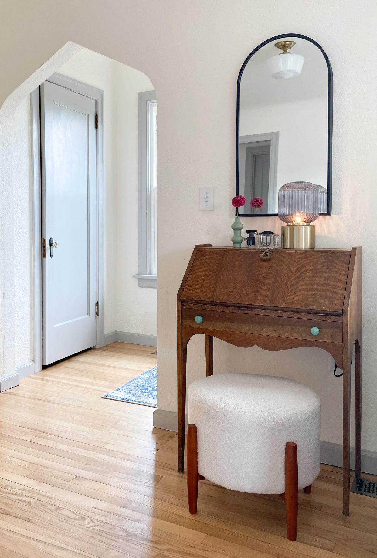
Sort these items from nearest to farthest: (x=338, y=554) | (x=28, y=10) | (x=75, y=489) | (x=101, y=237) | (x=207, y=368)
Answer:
(x=338, y=554) < (x=75, y=489) < (x=207, y=368) < (x=28, y=10) < (x=101, y=237)

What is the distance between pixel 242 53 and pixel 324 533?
2155 millimetres

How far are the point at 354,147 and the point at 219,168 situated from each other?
672mm

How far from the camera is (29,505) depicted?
6.35 feet

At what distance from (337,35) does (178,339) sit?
1.54 metres

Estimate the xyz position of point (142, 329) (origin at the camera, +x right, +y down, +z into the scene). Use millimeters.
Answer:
(-437, 481, 4516)

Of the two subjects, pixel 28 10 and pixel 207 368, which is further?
pixel 28 10

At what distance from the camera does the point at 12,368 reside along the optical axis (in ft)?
10.9

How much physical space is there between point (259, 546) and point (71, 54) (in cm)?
285

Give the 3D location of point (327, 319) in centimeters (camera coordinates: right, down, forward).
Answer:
(54, 16, 184)

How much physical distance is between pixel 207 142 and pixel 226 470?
1.59 m

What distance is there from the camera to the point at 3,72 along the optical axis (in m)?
3.07

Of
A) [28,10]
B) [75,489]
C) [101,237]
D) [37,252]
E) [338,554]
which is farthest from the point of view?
[101,237]

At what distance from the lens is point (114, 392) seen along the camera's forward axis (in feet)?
10.6

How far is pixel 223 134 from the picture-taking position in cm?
245

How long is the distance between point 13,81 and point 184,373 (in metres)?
2.17

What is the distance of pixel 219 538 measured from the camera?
1.75m

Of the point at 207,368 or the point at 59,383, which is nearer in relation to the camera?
the point at 207,368

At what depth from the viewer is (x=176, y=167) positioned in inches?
102

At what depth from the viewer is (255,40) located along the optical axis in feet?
7.64

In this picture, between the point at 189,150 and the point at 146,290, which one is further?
the point at 146,290

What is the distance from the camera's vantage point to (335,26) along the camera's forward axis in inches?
84.6

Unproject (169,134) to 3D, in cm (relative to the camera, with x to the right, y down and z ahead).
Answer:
(-10, -78, 258)
